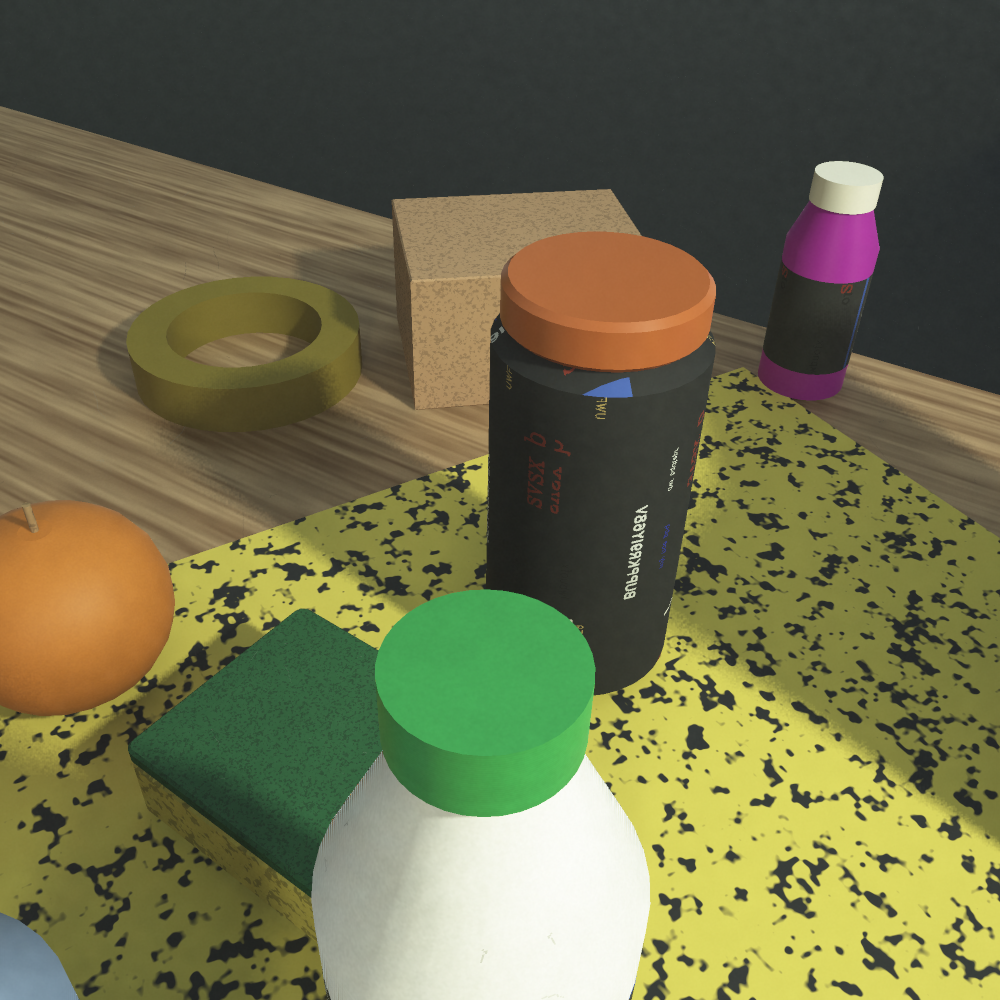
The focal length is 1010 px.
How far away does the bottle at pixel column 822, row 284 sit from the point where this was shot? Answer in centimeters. About 46.8 cm.
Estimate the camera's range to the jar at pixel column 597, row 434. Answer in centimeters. Looks like 27.8 cm.
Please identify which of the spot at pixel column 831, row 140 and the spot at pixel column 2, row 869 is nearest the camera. the spot at pixel column 2, row 869
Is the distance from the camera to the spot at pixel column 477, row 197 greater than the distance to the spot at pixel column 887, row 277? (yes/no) No
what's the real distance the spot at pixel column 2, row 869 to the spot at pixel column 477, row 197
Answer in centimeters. My estimate is 37.6 cm.
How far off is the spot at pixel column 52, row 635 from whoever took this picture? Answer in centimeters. 30.3 cm from the camera.
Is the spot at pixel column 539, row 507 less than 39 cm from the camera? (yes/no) Yes
